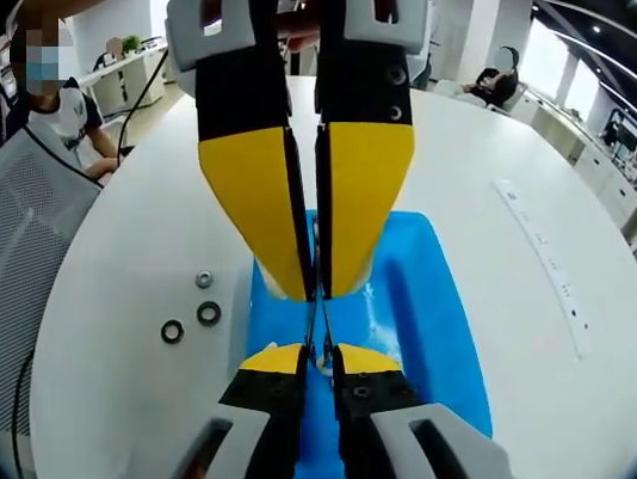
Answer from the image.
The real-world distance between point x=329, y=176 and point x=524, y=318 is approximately 24.8 cm.
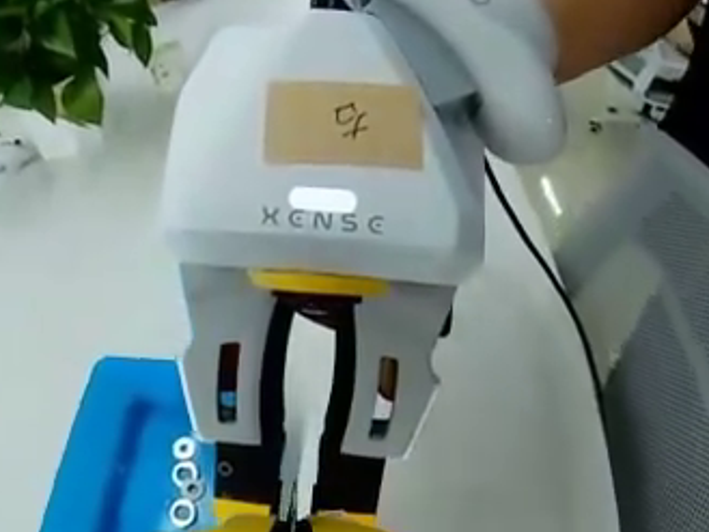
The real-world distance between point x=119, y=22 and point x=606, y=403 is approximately 67.8 cm.
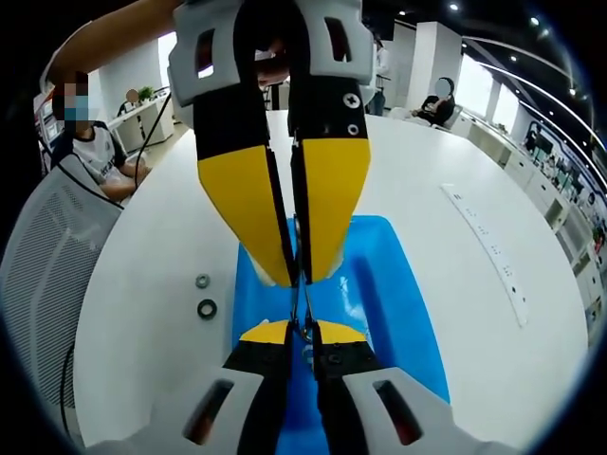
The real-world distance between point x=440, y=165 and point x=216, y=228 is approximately 47.4 cm.
